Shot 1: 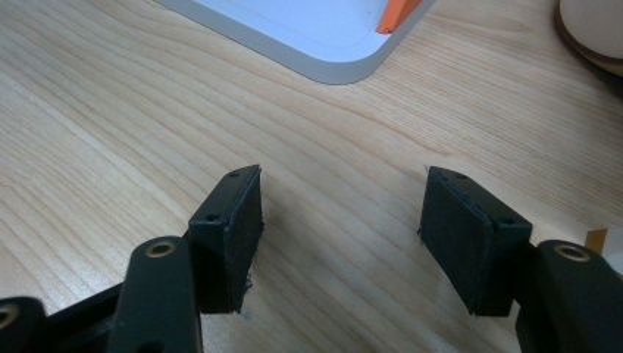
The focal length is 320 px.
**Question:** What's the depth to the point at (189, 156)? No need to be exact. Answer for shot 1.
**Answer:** 12 centimetres

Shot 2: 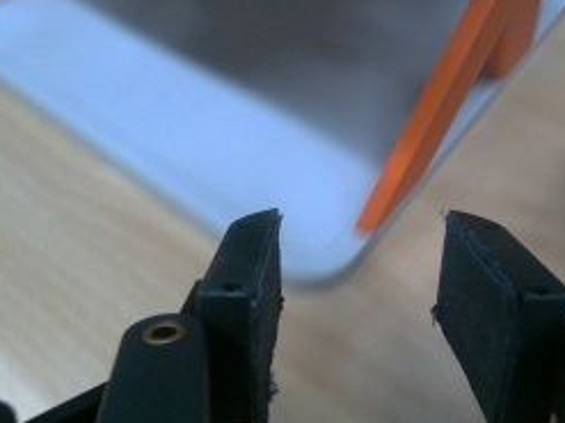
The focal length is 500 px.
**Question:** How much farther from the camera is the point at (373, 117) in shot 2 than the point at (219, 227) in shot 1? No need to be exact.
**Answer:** 15 centimetres

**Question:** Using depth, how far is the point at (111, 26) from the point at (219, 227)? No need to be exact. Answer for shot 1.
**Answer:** 16 centimetres

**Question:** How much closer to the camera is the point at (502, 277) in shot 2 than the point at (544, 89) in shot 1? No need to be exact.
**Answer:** 7 centimetres

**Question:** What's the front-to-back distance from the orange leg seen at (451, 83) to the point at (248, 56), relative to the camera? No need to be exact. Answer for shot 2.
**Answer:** 9 centimetres

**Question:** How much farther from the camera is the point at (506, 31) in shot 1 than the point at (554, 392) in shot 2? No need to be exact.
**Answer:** 9 centimetres

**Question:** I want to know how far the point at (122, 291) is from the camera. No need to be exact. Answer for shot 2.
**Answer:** 18 centimetres

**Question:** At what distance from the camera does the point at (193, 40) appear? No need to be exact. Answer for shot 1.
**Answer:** 16 centimetres

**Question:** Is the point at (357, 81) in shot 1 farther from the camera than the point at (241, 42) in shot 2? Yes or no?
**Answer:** No

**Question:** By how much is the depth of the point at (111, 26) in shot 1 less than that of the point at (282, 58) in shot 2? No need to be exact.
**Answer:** 8 centimetres

